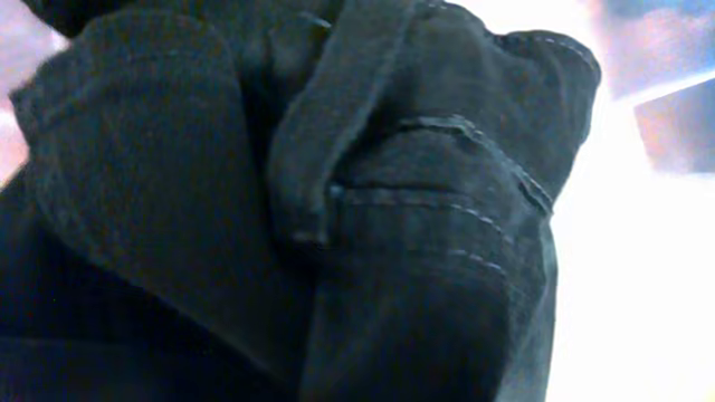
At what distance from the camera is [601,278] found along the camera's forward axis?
0.290 m

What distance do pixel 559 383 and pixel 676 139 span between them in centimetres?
23.2

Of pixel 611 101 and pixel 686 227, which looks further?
pixel 686 227

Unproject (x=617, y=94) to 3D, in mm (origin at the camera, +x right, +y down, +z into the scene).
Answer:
(210, -88, 293)

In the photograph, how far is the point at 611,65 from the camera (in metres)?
0.291

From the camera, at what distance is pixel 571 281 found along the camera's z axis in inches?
11.09

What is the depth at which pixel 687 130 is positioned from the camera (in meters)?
0.315

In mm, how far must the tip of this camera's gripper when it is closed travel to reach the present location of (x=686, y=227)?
361

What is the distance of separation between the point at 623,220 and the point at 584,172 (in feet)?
0.186

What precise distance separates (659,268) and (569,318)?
0.102 metres

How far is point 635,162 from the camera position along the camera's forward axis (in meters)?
0.299

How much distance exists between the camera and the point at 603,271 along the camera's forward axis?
11.45 inches

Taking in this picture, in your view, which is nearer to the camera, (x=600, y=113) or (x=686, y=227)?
(x=600, y=113)

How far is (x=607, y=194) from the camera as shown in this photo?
0.957 ft

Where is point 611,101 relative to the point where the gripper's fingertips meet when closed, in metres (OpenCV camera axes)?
(0.205, -0.115, 0.196)

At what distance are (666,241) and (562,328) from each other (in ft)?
0.419

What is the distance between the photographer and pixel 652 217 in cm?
30.5

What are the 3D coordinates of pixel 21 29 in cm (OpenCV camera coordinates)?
(-17.6, -8.9, 18.7)

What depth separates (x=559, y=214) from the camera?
27.9 cm

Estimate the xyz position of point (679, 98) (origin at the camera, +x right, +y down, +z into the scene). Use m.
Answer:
(0.277, -0.090, 0.312)

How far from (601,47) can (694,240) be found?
0.624 ft
